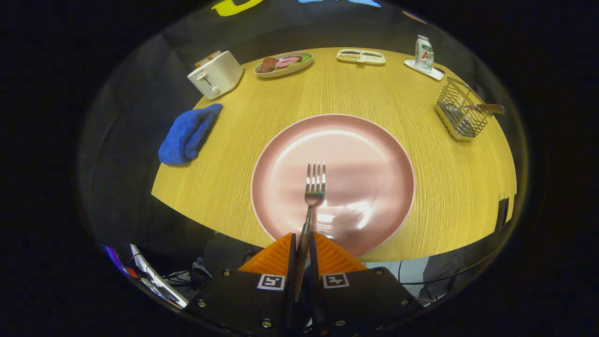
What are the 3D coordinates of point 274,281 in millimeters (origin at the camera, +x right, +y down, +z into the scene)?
(-15, 65, 62)

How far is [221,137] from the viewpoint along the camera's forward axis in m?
0.306

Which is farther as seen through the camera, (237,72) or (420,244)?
(237,72)

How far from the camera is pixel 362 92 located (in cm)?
25.5

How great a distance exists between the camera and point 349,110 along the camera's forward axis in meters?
0.241

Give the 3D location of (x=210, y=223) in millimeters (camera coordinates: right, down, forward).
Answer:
(-161, 98, 219)

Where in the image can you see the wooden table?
[444, 187]

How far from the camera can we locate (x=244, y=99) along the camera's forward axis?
35.2cm

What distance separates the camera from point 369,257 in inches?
5.70

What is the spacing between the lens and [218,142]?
0.301m

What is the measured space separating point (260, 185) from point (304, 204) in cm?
6.6

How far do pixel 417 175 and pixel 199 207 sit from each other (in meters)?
0.368

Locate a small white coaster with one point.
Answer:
[435,74]

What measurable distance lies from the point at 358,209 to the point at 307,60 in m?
0.461

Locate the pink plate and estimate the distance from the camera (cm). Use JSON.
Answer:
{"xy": [374, 154], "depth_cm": 18.8}

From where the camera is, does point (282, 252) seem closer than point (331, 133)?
Yes

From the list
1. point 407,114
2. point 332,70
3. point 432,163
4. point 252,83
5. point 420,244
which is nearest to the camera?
point 420,244

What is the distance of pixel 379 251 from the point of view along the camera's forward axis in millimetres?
145

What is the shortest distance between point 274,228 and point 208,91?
0.504 m

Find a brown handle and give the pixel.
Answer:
(489, 109)

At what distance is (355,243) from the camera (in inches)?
6.03
